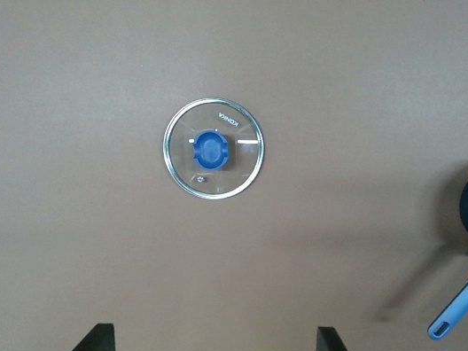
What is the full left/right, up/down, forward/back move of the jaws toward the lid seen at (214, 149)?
2.7 cm to the left, 13.4 cm up and 38.9 cm forward, gripper frame.
